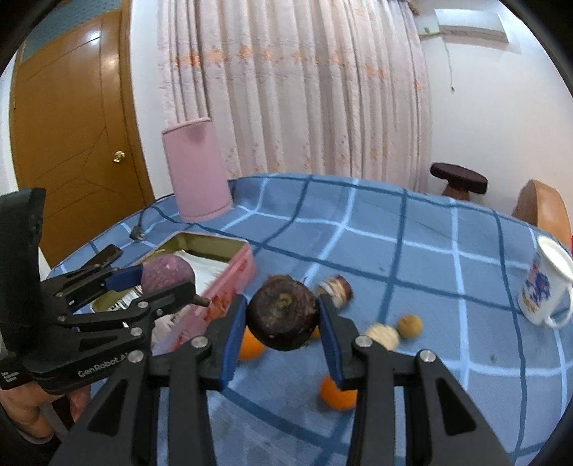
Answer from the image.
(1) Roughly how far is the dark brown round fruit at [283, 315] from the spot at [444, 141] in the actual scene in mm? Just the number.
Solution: 2667
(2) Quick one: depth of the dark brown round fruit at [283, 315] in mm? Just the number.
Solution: 105
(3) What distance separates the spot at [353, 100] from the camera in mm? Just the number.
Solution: 1208
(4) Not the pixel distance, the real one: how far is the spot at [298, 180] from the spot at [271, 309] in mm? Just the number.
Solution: 407
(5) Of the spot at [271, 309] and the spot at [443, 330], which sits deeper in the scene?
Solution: spot at [443, 330]
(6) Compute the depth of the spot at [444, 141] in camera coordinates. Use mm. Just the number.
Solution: 1688
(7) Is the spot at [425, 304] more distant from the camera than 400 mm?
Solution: no
